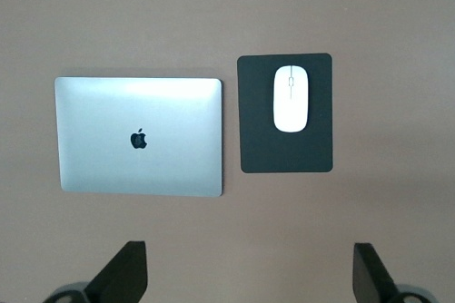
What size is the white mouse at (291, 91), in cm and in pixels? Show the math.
Physical size: about 11.4 cm
Endpoints: (291, 65), (291, 131)
Size in the image = 131 - 65 = 66 px
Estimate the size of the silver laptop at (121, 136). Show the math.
Physical size: about 30.6 cm
Endpoints: (58, 136), (221, 137)
Size in the image = sqrt((221 - 58)^2 + (137 - 136)^2) = 163 px
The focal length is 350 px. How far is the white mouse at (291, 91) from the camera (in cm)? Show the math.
Distance = focal length * physical size / size in the image = 350 * 11.4 / 66 = 60.5 cm
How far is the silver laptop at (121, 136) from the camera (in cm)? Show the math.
Distance = focal length * physical size / size in the image = 350 * 30.6 / 163 = 65.7 cm
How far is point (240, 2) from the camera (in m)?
0.60
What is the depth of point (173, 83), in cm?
62.2
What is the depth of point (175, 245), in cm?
66.2
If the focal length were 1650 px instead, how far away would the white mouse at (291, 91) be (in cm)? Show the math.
Distance = focal length * physical size / size in the image = 1650 * 11.4 / 66 = 285.0 cm
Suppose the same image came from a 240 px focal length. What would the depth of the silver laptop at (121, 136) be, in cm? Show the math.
Distance = focal length * physical size / size in the image = 240 * 30.6 / 163 = 45.1 cm
